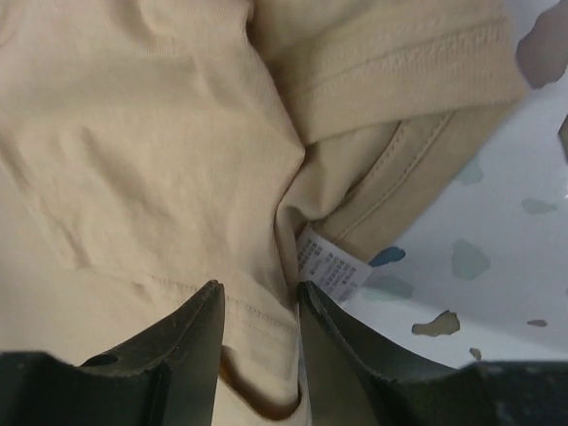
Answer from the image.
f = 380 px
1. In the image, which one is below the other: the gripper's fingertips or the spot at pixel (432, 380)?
The spot at pixel (432, 380) appears below the gripper's fingertips in the image.
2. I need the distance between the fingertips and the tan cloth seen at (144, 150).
The tan cloth is located 76 millimeters from the end effector's fingertips.
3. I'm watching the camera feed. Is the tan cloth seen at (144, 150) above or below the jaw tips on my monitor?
In the shot, the tan cloth seen at (144, 150) is above the jaw tips.
